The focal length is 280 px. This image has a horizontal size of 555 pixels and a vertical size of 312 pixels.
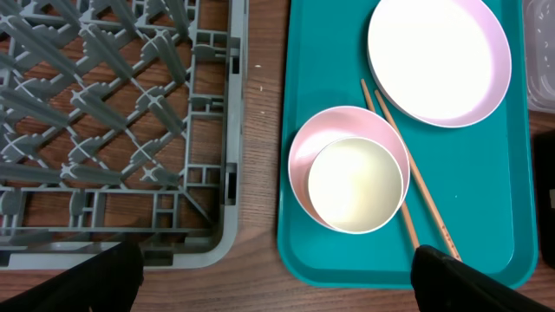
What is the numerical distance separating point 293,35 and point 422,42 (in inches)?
6.43

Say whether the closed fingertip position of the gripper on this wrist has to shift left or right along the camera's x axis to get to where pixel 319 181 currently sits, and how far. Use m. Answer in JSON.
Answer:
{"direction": "right", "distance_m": 0.041}

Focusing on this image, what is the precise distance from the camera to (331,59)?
1.082 feet

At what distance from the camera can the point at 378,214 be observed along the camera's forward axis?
263 millimetres

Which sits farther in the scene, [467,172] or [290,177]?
[467,172]

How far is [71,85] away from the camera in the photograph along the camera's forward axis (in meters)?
0.282

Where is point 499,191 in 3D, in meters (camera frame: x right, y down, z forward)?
(0.270, 0.043, 0.338)

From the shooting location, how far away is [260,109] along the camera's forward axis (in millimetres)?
310

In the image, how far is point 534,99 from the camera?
14.18 inches

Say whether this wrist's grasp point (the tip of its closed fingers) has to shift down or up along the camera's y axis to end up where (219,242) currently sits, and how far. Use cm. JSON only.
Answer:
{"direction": "down", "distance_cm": 2.3}

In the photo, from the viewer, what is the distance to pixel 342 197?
0.272m

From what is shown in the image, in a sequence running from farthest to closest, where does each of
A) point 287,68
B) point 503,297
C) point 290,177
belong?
point 287,68 > point 290,177 > point 503,297

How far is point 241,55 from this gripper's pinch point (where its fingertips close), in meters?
0.157

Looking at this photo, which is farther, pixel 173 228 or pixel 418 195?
pixel 418 195

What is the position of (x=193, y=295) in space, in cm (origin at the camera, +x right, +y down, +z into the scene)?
(-8.2, 13.6, 27.3)

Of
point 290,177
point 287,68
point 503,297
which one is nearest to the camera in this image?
point 503,297

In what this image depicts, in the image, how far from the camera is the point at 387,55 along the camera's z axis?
1.089ft

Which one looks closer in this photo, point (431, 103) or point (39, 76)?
point (39, 76)

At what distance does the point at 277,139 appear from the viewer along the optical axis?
1.011 feet

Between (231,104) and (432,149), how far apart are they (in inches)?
10.05

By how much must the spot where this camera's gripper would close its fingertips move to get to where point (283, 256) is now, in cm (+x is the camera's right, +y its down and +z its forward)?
(0.6, 6.5, 18.3)

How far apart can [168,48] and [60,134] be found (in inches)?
6.02

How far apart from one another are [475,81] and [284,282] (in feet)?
1.088

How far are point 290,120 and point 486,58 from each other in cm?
26.8

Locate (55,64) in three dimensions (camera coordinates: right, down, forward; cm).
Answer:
(-19.9, -8.3, 25.0)

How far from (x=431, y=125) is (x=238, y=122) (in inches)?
9.98

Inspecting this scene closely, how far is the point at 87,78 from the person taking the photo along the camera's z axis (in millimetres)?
286
